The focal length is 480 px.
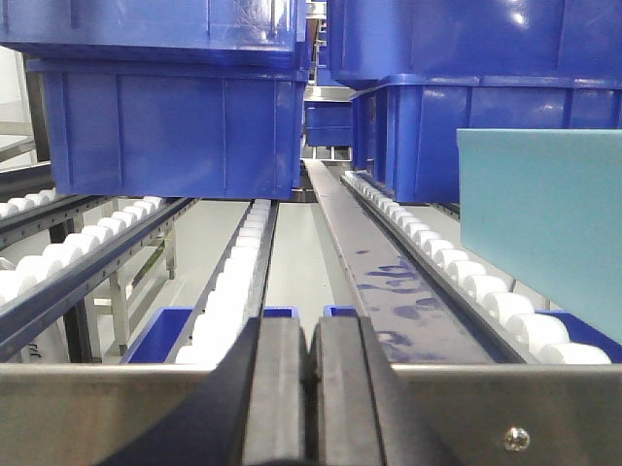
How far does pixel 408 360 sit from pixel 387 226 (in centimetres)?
33.6

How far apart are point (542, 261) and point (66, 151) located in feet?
1.867

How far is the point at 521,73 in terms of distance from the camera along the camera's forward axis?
68.6 centimetres

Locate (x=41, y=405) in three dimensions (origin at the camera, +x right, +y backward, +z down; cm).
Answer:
(-8.8, -16.5, 6.6)

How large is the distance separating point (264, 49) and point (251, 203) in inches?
8.43

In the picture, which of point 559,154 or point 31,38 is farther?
point 31,38

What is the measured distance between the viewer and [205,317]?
28.1 centimetres

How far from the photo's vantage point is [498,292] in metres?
0.305

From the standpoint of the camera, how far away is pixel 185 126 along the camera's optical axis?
0.608 meters

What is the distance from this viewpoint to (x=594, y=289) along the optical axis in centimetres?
27.0

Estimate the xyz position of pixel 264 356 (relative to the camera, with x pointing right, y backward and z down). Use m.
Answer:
(-0.007, -0.095, 0.029)

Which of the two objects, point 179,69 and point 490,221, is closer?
point 490,221

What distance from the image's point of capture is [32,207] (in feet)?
1.958

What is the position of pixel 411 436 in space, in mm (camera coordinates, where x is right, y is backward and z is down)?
(17, -72, 33)

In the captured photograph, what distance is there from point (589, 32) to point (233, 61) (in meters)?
0.496

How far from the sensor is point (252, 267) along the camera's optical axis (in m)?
0.378

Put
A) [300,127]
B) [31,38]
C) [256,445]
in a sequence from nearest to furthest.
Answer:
[256,445], [31,38], [300,127]

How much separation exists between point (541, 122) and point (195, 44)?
438mm

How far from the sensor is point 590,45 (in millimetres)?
675

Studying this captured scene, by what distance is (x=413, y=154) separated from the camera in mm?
628

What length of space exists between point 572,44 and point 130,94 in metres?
0.605

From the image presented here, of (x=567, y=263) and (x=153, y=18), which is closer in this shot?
(x=567, y=263)

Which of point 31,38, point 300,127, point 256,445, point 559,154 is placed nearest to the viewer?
point 256,445
